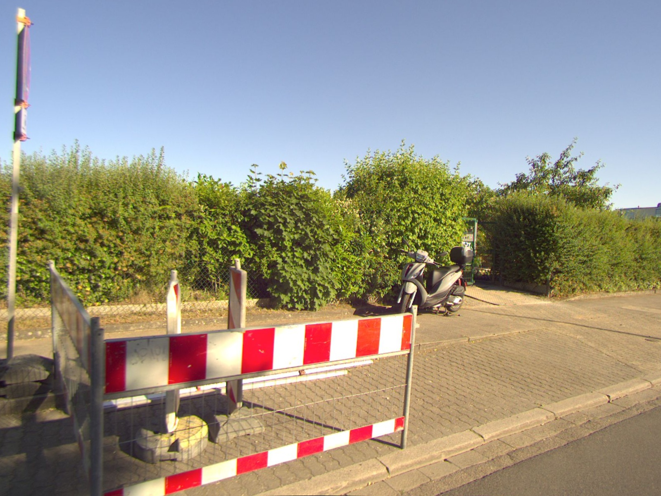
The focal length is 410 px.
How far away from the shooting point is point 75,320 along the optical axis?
5255 millimetres

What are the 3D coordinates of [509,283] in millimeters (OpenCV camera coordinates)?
(5246, 999, 12074)

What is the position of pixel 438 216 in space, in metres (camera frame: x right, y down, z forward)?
(2.19, -0.61, 8.33)

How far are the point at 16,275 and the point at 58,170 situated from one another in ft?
4.58

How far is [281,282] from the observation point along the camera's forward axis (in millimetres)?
6702

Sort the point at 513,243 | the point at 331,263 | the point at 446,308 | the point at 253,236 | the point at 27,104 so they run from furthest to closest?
the point at 513,243
the point at 446,308
the point at 331,263
the point at 253,236
the point at 27,104

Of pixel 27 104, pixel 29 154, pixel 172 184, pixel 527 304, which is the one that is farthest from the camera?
pixel 527 304

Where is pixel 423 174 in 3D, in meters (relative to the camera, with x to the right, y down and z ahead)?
(1.89, -1.44, 8.41)

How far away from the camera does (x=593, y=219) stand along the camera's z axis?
38.7 feet

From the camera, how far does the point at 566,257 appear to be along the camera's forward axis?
11180mm

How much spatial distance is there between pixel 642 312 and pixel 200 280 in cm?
927

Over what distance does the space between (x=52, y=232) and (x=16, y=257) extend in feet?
1.60

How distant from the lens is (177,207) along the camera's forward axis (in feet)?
19.8

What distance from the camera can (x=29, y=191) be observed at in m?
4.98

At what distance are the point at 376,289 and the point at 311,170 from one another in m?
2.61

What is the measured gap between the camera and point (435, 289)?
7441mm

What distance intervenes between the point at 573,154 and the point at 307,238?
37.2 ft

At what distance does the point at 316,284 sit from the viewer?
22.6 feet

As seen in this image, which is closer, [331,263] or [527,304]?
[331,263]

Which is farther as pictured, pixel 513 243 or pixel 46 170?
pixel 513 243

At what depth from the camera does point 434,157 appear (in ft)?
28.7

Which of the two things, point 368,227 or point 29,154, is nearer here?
point 29,154

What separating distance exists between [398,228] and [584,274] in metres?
7.02
